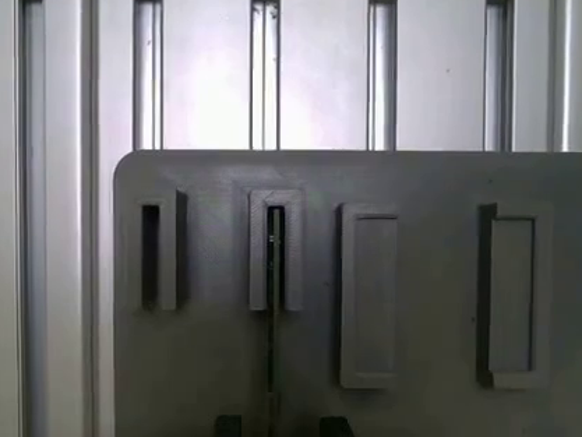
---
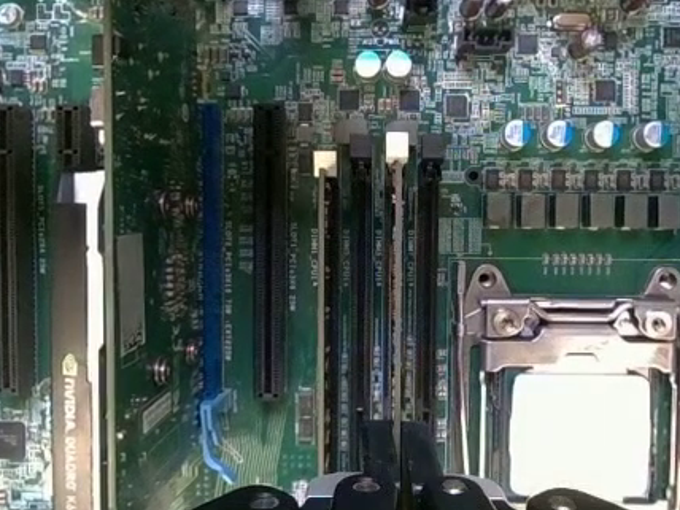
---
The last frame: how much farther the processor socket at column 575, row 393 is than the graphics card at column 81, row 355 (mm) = 59
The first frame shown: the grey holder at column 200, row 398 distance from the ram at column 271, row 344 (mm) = 30
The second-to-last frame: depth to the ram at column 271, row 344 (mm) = 176
